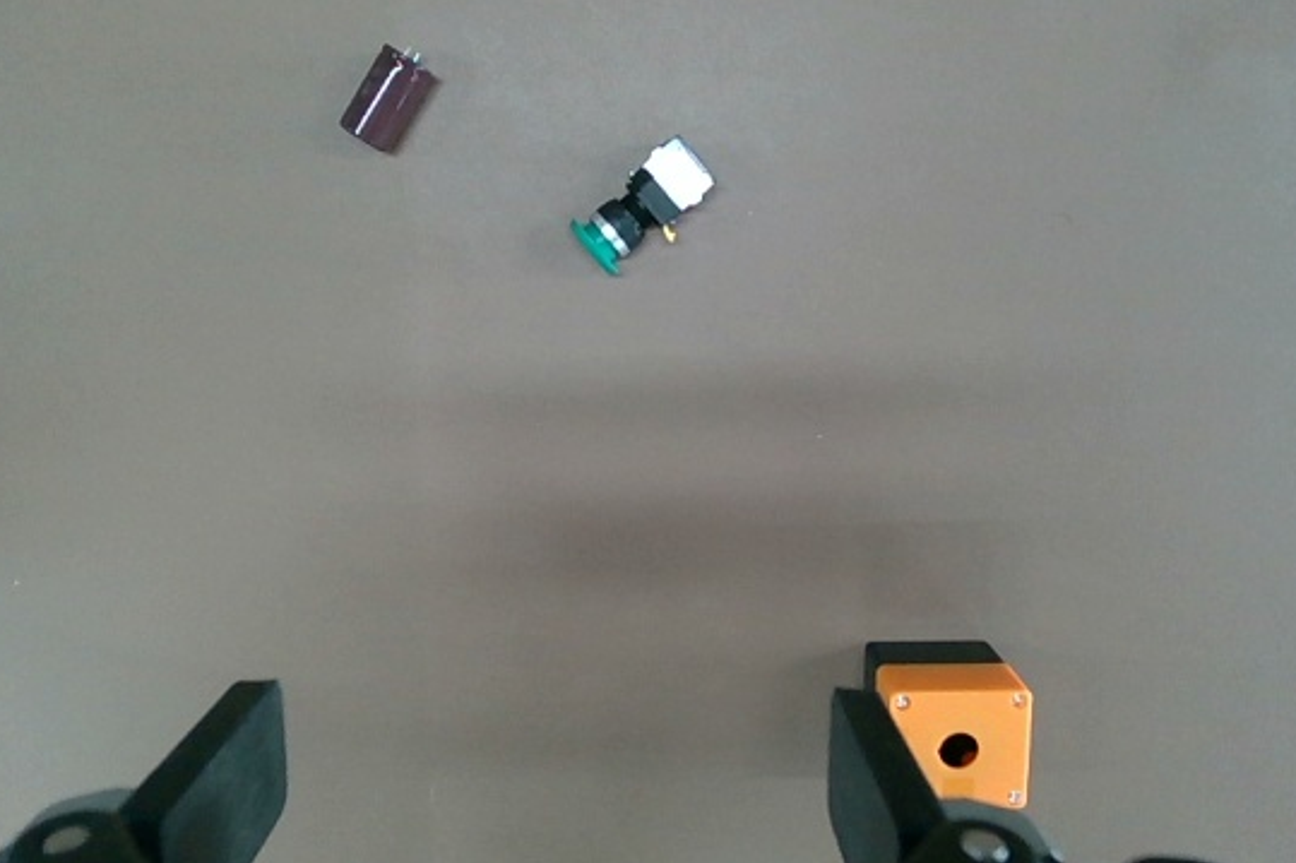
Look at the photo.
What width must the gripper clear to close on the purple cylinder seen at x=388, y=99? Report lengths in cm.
3.4 centimetres
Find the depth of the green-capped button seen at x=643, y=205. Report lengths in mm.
506 millimetres
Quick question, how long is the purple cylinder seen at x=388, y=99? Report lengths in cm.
5.4 centimetres
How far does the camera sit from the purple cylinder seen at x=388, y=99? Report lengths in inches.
19.7 inches
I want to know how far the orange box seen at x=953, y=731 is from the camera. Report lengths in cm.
51.0 centimetres
